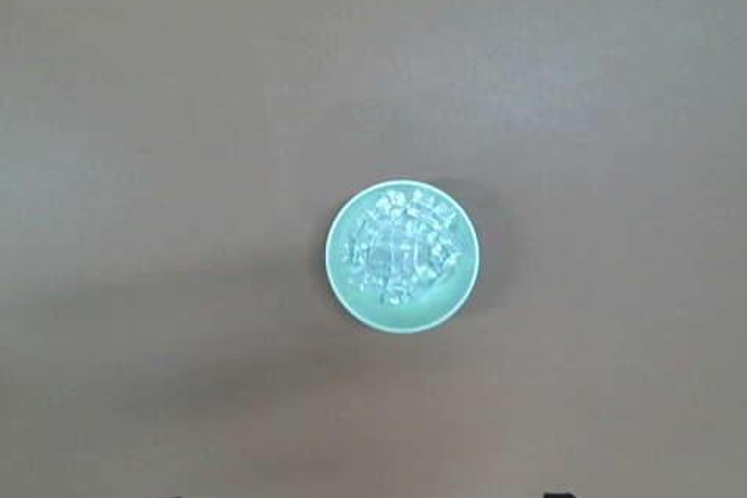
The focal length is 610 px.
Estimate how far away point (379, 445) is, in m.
0.628
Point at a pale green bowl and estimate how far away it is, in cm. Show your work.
Position in the image: (434, 307)
Edges: (326, 256), (478, 256)
Apparent span = 478 - 326 = 152 px
Real span ≈ 13.6 cm
Depth = focal length × real span / apparent span = 610 × 13.6 / 152 = 54.6 cm
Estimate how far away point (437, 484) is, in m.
0.636
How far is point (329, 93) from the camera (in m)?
0.556
